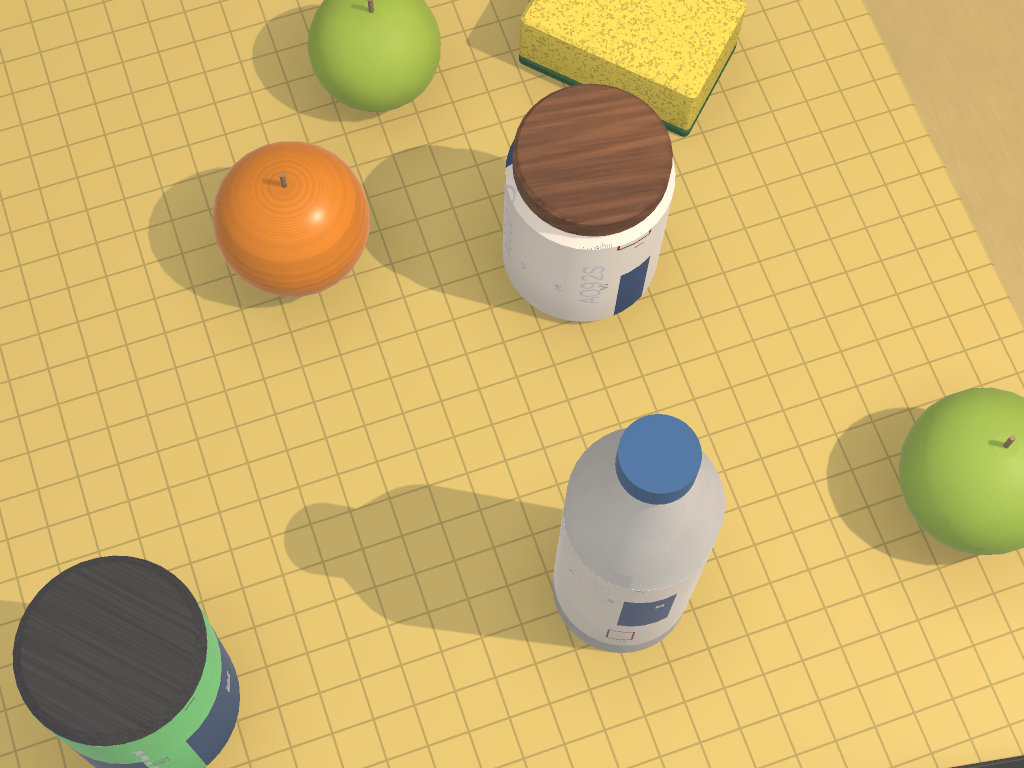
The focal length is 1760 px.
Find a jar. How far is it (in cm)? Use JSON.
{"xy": [586, 201], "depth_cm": 74.9}
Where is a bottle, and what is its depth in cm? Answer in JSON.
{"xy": [636, 533], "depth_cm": 65.0}
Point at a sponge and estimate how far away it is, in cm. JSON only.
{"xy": [636, 48], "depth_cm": 85.2}
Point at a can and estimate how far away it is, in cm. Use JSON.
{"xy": [126, 667], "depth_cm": 66.6}
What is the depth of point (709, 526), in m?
0.664
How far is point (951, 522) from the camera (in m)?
0.759
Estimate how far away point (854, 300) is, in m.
0.849
